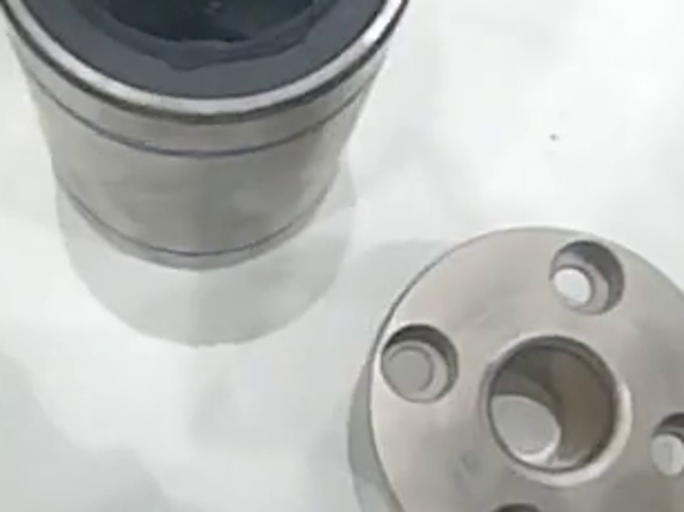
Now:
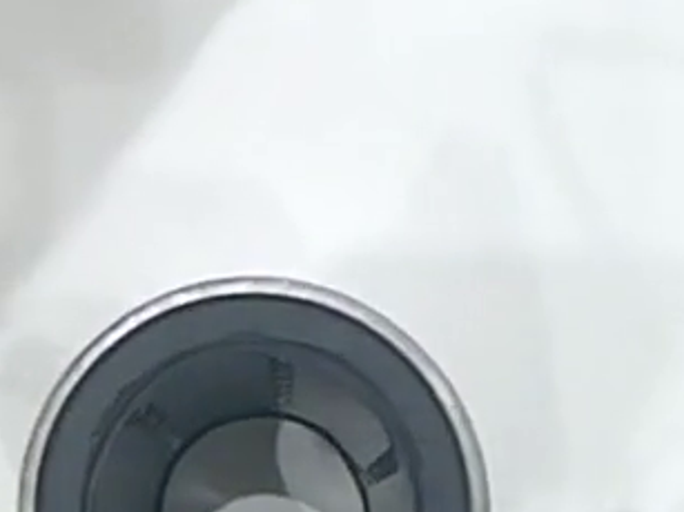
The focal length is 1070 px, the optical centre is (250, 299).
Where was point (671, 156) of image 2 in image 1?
out of view
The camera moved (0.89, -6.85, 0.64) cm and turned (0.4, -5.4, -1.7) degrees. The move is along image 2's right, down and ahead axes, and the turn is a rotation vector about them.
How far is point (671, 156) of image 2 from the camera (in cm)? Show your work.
Match in image 1: out of view, so can't triangulate
Estimated depth: about 19.5 cm
